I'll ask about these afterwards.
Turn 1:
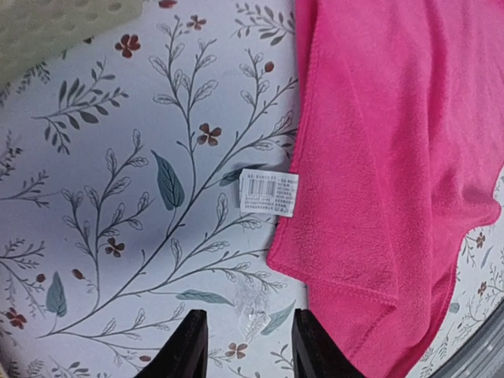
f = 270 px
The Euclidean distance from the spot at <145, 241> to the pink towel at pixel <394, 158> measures 17.4 centimetres.
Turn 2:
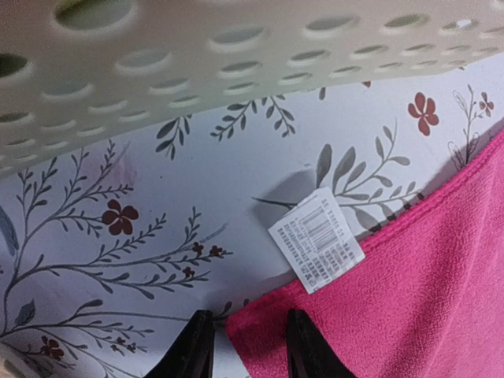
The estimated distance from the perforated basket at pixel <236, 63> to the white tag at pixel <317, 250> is 7.1 centimetres.
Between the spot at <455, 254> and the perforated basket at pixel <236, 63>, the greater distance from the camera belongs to the spot at <455, 254>.
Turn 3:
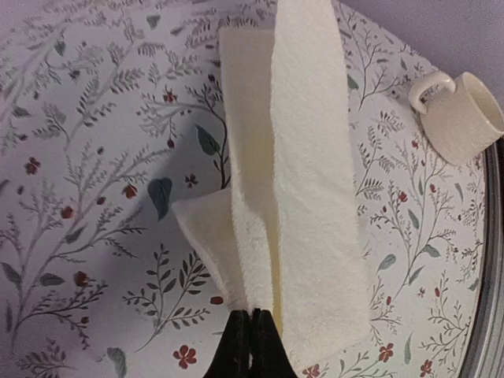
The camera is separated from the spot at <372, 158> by 25.5 centimetres.
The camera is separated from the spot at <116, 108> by 21.8 centimetres.
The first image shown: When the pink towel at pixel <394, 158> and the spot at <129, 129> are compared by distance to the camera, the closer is the spot at <129, 129>.
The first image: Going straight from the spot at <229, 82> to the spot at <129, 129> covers 6.6 centimetres.
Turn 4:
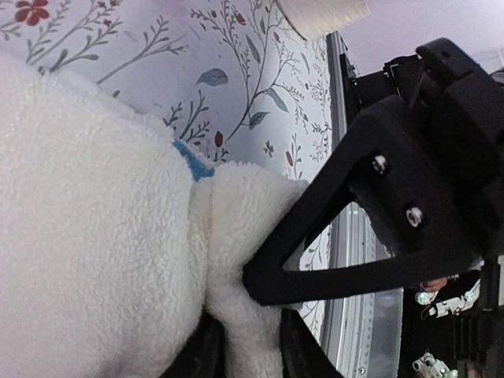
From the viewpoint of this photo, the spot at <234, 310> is 7.9 centimetres away.
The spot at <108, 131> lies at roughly 6.6 centimetres from the camera.
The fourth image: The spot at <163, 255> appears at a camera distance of 7.0 centimetres.
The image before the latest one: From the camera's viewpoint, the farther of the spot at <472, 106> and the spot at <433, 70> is the spot at <433, 70>.
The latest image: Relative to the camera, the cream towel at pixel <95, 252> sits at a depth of 5.8 centimetres.
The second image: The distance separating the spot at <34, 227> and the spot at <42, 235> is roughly 0.5 centimetres.
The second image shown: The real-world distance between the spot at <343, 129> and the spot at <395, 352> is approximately 10.0 centimetres.
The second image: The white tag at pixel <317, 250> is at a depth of 9.4 centimetres.
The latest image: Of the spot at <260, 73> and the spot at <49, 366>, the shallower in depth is the spot at <49, 366>.
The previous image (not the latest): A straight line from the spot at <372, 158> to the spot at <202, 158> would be 16.9 centimetres long.
